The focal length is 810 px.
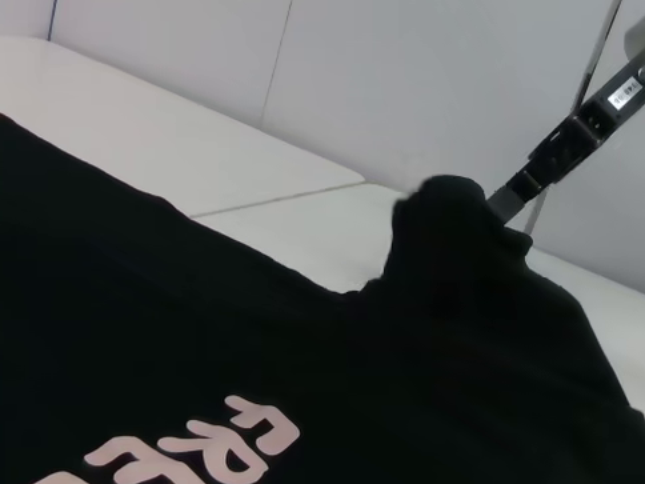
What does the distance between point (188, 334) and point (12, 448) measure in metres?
0.146

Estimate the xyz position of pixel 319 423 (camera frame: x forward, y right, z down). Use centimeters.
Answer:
(43.9, -0.2, 9.7)

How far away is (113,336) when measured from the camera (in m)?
0.466

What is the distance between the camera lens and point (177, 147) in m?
0.865

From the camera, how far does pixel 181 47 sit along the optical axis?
107.4cm

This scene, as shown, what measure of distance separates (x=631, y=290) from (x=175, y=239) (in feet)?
1.609

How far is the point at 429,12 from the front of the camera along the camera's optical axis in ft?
2.956

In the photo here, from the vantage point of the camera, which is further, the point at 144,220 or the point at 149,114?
the point at 149,114

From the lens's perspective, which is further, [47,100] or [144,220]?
[47,100]

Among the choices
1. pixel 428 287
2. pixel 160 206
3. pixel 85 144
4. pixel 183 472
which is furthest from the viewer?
pixel 85 144

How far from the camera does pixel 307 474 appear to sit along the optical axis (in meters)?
0.397

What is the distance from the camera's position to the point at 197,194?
2.439ft

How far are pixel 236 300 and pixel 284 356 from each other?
7.1 cm

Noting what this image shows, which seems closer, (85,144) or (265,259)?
(265,259)

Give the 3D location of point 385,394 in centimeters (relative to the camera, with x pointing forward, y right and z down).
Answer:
(48.4, 3.8, 9.0)

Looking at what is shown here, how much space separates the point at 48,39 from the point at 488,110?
0.658 meters

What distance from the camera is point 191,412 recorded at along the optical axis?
1.367 ft

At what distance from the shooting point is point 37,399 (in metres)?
0.394

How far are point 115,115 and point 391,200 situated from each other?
0.323 metres

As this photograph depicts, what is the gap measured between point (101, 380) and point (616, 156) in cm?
60.8

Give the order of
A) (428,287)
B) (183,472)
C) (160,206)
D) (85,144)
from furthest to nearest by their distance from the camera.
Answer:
(85,144), (160,206), (428,287), (183,472)

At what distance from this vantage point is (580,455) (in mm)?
471

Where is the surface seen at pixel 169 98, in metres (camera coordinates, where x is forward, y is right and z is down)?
(1.062, -0.199, -0.189)
